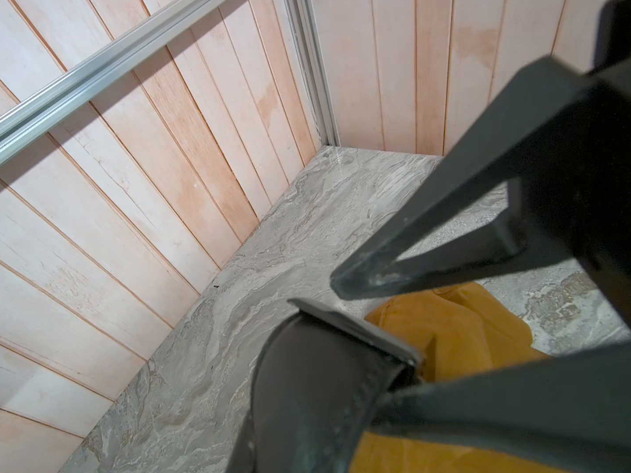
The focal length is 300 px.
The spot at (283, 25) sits 574 mm from the camera.
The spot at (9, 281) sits 306 mm from the camera.
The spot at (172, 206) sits 466 mm from the camera.
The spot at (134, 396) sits 447 mm from the camera.
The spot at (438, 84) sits 575 mm from the camera.
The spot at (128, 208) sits 410 mm from the camera.
